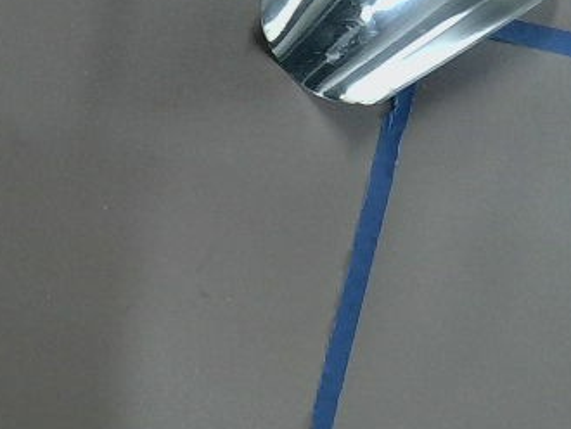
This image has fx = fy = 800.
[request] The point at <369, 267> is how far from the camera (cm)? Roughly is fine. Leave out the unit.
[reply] 36
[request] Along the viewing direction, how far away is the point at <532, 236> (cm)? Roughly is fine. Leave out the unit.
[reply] 36
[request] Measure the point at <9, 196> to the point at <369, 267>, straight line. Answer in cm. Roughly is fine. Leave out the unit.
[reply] 16
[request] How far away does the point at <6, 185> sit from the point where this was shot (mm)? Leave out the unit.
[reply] 338
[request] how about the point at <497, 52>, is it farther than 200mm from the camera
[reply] Yes.
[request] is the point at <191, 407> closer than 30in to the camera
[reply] Yes.
